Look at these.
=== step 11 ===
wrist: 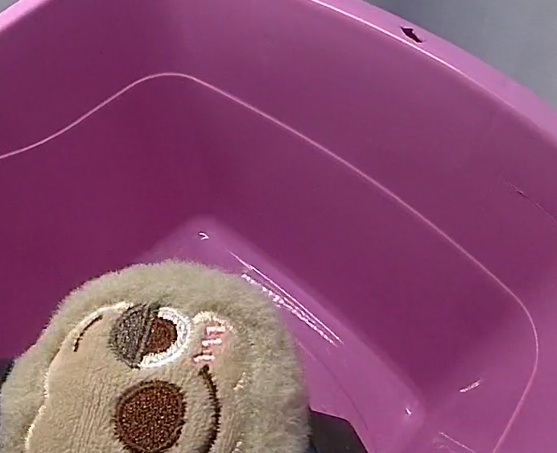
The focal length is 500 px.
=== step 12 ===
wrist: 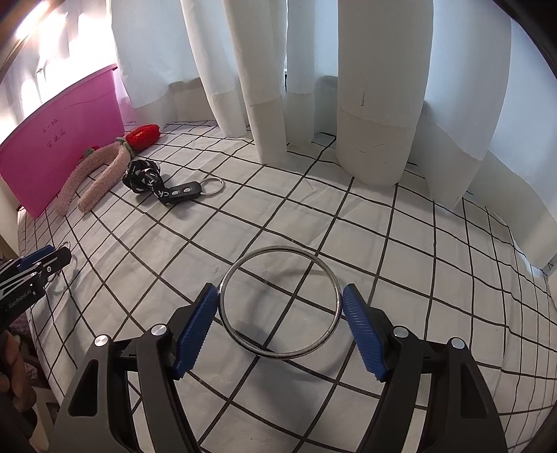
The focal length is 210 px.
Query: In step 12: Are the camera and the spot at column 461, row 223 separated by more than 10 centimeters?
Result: yes
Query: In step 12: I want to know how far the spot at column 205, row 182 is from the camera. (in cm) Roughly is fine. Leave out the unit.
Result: 21
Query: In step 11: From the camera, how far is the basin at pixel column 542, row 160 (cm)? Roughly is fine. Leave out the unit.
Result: 13
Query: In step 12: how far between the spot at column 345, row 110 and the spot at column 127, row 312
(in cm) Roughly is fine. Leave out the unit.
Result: 25
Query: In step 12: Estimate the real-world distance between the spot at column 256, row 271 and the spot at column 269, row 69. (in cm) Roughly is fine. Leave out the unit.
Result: 18
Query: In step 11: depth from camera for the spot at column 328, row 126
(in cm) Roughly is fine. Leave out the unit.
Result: 19
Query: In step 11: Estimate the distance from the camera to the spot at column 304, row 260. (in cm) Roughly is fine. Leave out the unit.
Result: 27
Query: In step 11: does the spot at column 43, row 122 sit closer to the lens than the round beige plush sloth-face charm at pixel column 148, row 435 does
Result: no
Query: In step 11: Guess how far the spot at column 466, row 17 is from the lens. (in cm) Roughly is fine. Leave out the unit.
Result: 19
